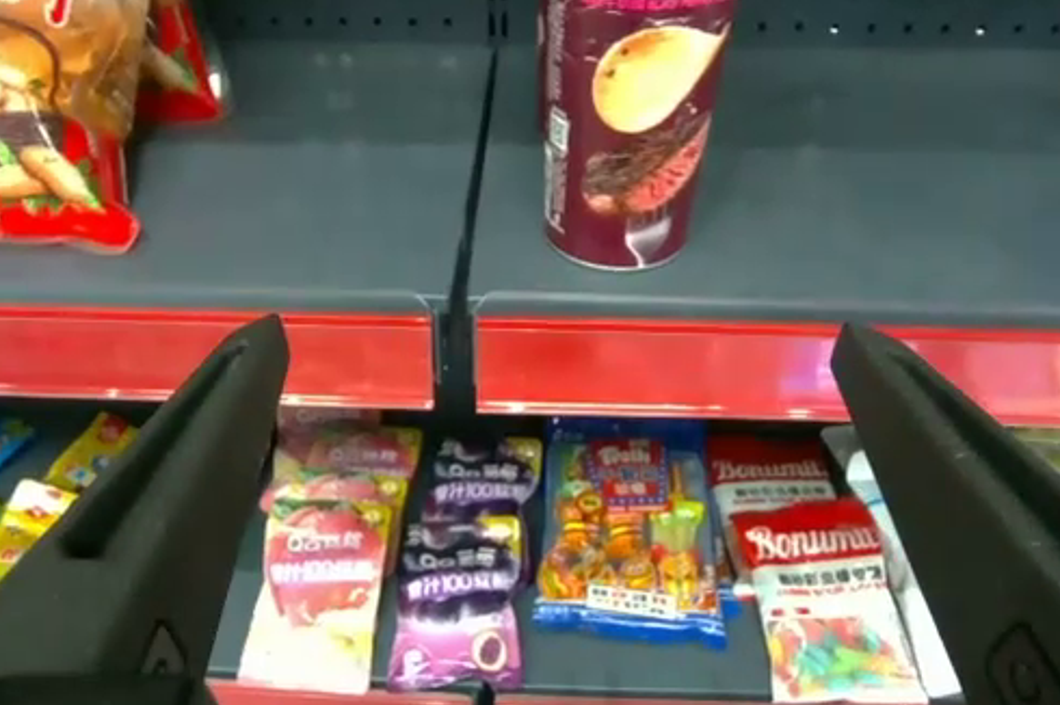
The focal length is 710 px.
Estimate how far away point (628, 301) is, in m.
0.28
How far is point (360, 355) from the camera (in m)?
0.29
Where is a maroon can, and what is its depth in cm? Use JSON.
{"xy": [634, 24], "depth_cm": 23.4}
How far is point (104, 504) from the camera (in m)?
0.08
